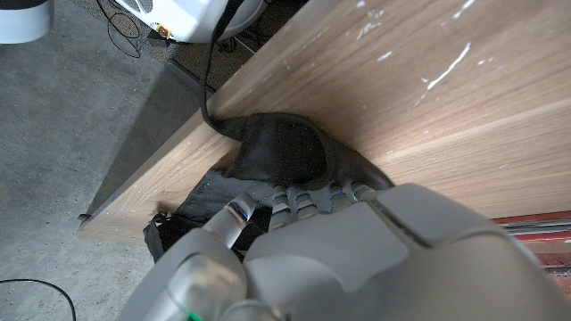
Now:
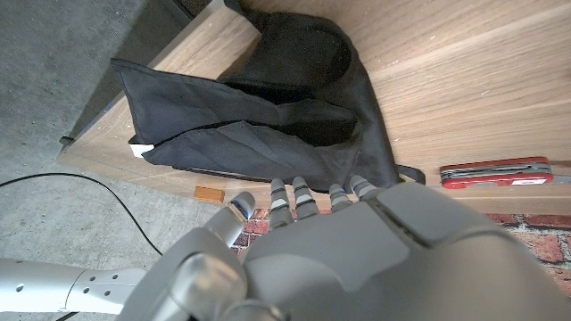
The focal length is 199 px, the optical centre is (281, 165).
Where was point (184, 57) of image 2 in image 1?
[170, 165]
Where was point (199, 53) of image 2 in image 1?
[184, 161]
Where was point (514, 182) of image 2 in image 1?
[566, 241]
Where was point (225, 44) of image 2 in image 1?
[207, 154]
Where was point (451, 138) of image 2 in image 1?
[474, 201]
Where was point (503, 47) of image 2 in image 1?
[514, 132]
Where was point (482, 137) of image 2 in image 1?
[512, 198]
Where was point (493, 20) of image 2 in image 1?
[495, 114]
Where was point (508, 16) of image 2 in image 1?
[513, 109]
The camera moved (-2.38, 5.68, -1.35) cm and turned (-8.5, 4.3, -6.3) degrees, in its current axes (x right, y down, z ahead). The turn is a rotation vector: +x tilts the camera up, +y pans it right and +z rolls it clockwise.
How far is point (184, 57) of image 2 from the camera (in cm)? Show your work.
In image 1: (170, 165)
Lens distortion: small, but non-square pixels can throw off triangulation
Estimated depth ≈ 19.5 cm
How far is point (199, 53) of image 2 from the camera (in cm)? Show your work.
In image 1: (184, 161)
Lens distortion: small, but non-square pixels can throw off triangulation
Estimated depth ≈ 18.7 cm
